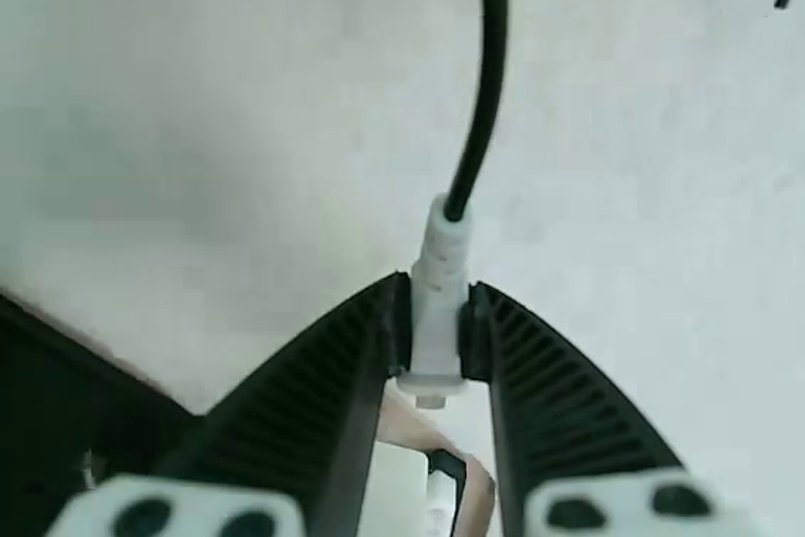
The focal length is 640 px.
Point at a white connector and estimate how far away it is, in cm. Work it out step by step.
Location: (441, 267)
Endpoints: (411, 301), (465, 303)
Size in the image = sqrt((465 - 411)**2 + (303 - 301)**2) = 54 px
Real size ~ 1.1 cm
Depth = focal length * real size / size in the image = 640 * 1.1 / 54 = 13.0 cm
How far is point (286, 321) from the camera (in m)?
0.232
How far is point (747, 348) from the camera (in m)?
0.235
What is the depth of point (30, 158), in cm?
20.7
